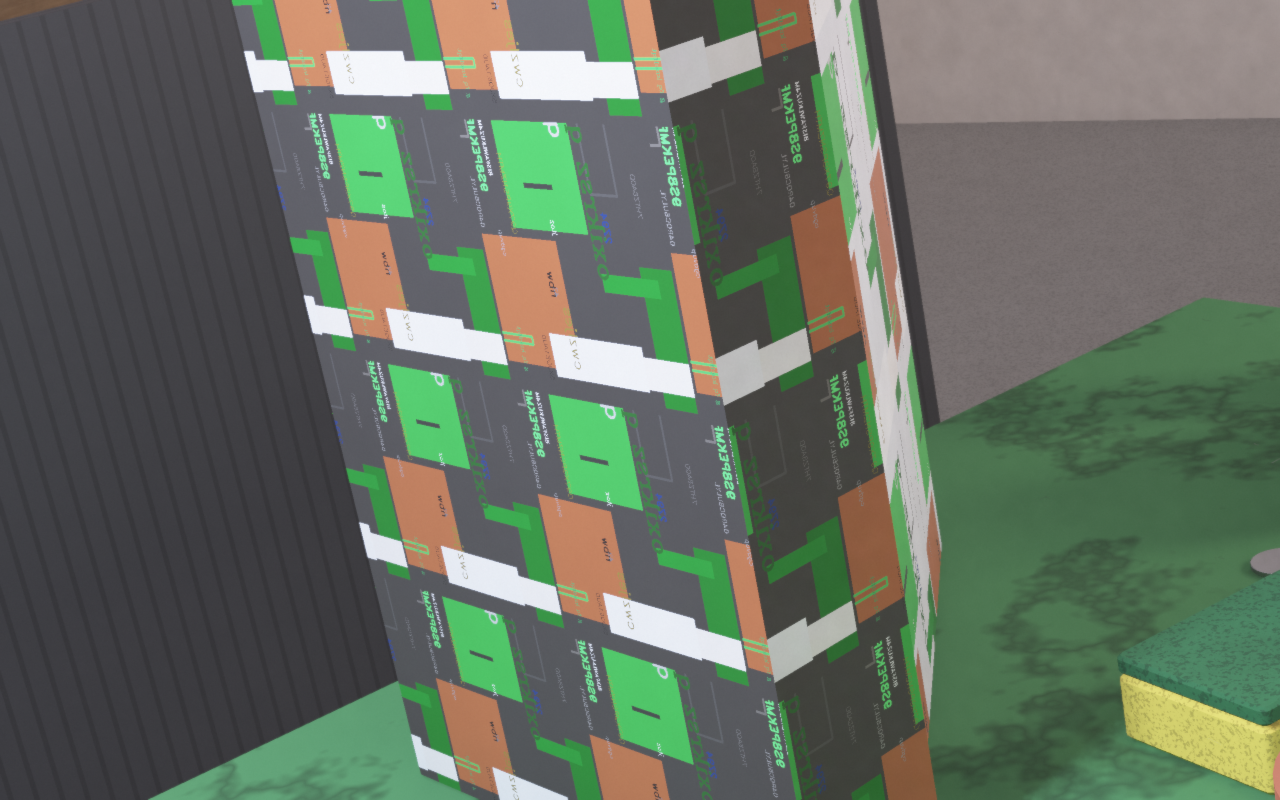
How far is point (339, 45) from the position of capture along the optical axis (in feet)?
1.97

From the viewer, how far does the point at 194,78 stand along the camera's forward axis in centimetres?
93.6

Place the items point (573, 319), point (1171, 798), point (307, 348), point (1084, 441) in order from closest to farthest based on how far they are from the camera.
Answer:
point (573, 319), point (1171, 798), point (1084, 441), point (307, 348)

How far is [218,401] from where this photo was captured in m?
0.96

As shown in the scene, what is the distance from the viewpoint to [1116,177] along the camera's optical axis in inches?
165.54

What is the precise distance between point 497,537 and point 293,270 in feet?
1.25

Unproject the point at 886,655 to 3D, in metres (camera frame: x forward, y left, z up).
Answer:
(0.581, -0.066, -0.069)

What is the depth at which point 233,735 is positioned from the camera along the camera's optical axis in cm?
99.5

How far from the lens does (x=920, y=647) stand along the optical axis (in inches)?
27.04

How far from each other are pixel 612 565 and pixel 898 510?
0.394ft

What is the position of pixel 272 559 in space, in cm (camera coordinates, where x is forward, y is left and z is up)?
(99.3, 16.9, -7.3)

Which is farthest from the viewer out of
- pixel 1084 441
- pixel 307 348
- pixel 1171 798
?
pixel 307 348

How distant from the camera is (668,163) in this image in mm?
514

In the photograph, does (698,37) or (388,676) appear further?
(388,676)

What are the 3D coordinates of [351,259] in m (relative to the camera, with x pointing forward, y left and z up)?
(0.636, 0.085, 0.041)

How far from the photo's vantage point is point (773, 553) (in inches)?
21.57

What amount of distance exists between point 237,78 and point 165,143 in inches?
1.75

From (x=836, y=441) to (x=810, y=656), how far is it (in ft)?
0.18

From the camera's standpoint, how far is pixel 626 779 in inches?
24.52

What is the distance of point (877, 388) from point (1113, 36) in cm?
411.6

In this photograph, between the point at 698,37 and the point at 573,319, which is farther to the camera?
the point at 573,319

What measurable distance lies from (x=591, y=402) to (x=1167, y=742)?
20.7cm

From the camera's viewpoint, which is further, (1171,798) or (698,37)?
(1171,798)
